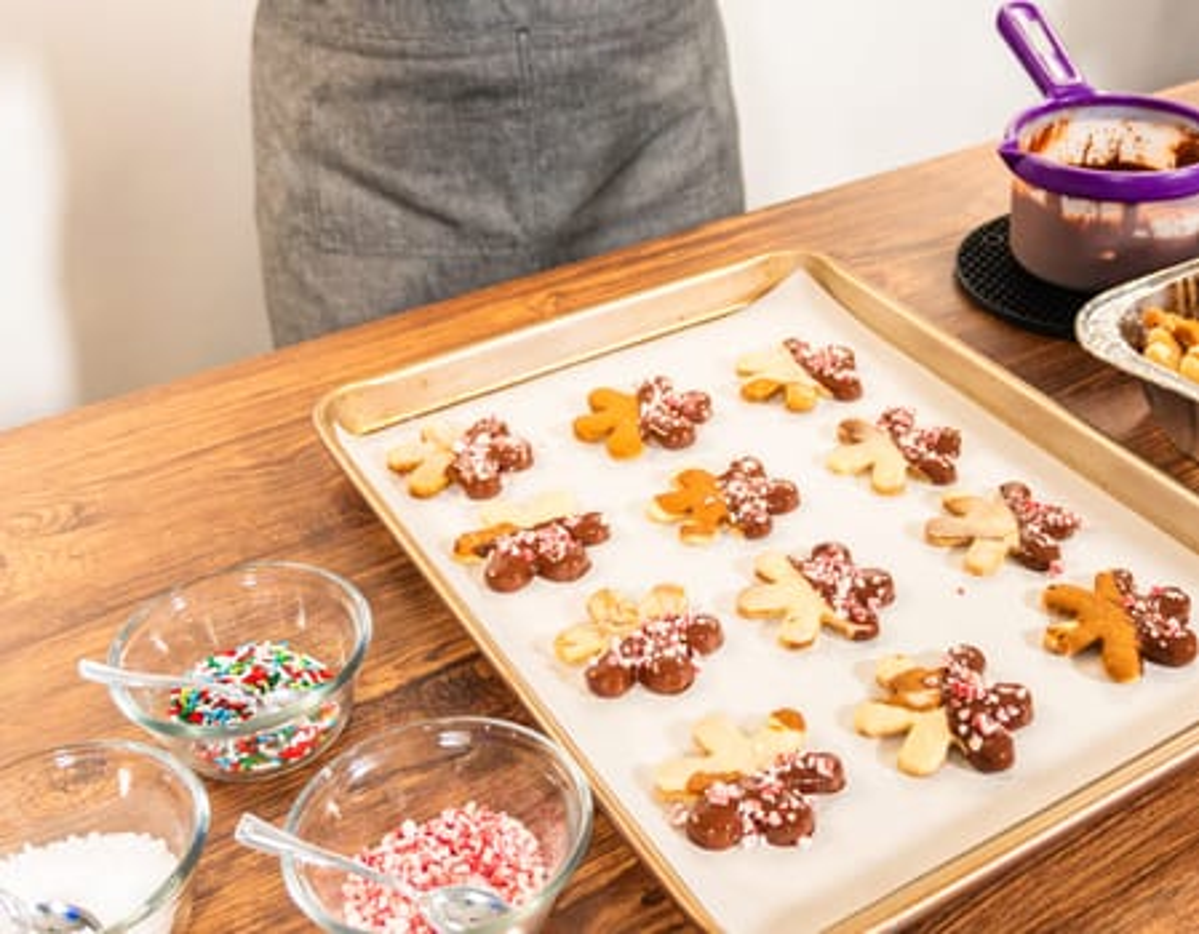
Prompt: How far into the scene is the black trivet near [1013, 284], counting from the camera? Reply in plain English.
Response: The z-distance from the camera to the black trivet near [1013, 284] is 1.4 metres.

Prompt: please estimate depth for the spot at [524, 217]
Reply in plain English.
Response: The z-distance from the camera to the spot at [524, 217] is 1.6 metres.

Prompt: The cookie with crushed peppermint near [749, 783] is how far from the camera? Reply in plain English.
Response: The camera depth at the cookie with crushed peppermint near [749, 783] is 1.0 metres.

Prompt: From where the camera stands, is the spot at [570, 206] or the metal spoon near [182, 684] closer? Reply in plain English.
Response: Comparing the spot at [570, 206] with the metal spoon near [182, 684], the nearer to the camera is the metal spoon near [182, 684].

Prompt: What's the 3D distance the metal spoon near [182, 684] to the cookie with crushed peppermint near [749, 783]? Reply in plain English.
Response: A string stretched from the metal spoon near [182, 684] to the cookie with crushed peppermint near [749, 783] would measure 0.3 metres.

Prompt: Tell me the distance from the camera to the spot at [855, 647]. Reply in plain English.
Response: The camera's distance to the spot at [855, 647] comes out to 1.1 metres.

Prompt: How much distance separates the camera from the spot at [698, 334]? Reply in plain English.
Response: The spot at [698, 334] is at a depth of 1.3 metres.

